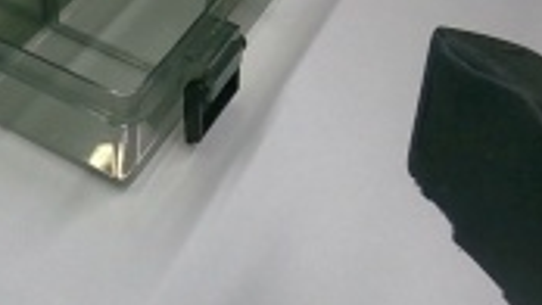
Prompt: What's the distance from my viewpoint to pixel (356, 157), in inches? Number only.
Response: 8.6

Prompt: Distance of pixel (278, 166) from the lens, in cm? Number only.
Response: 21.0

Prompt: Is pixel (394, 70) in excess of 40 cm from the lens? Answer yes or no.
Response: no

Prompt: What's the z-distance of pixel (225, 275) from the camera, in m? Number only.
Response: 0.184

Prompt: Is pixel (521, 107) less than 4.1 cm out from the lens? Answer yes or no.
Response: no

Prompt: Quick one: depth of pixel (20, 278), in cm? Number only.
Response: 17.2

